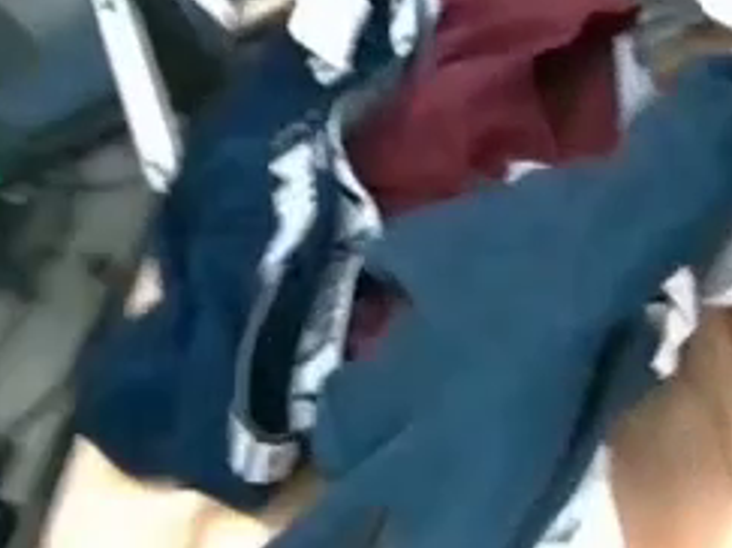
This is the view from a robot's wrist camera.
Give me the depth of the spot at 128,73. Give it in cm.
76.0 centimetres

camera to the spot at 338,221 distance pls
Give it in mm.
463 millimetres

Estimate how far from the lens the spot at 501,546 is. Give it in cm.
25.7 centimetres

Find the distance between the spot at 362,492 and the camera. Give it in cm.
25.5 centimetres

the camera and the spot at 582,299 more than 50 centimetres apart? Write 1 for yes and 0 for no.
0

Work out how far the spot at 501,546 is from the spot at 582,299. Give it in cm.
7.8 centimetres

